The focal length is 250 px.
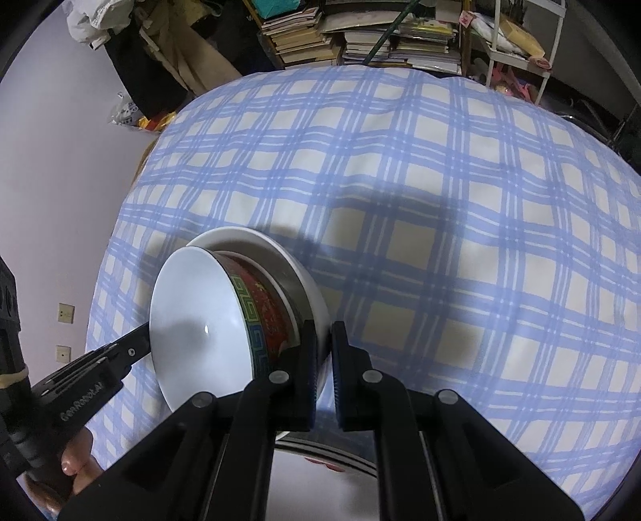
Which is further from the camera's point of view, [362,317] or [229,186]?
[229,186]

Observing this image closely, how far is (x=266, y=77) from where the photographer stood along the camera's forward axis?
275mm

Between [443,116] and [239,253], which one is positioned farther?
[443,116]

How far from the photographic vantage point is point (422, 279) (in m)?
0.153

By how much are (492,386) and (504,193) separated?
0.145 m

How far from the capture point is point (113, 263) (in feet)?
0.917

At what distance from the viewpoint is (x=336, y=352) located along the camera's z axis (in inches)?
3.76

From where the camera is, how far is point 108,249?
0.302m

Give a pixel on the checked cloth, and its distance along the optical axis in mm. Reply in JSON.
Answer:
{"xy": [440, 200], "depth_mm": 162}

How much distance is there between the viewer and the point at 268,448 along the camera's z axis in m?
0.049

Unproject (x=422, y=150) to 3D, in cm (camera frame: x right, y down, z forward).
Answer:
(8.3, -9.4, 17.3)

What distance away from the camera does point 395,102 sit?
192mm

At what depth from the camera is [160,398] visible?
18.9 centimetres

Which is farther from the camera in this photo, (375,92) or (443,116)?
(375,92)

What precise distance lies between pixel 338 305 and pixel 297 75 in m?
0.291

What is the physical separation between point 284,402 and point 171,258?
0.368ft

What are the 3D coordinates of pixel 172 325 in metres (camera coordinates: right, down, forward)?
(-0.102, 0.041, 0.146)

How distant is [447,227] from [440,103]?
0.134m
